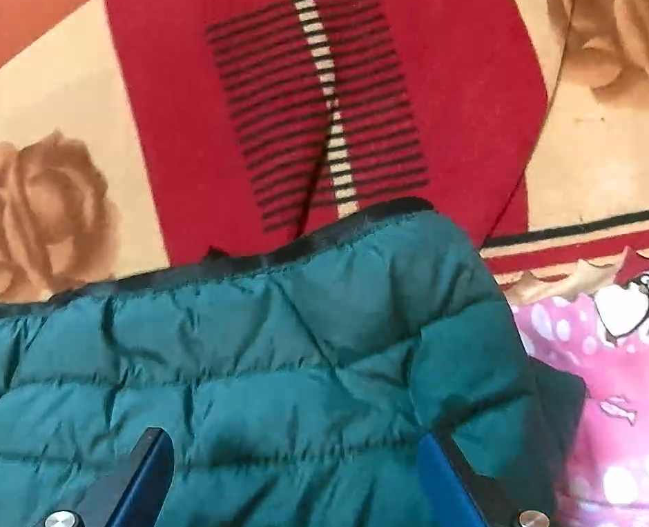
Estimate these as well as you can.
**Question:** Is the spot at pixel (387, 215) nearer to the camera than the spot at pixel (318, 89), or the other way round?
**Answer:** The spot at pixel (387, 215).

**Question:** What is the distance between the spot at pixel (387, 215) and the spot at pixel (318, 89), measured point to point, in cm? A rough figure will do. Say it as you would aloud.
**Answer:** Twelve centimetres.

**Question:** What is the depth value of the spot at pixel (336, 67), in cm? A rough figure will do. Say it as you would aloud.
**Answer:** Twenty-four centimetres.

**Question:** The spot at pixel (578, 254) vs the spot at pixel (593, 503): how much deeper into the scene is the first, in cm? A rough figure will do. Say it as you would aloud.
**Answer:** Eight centimetres.

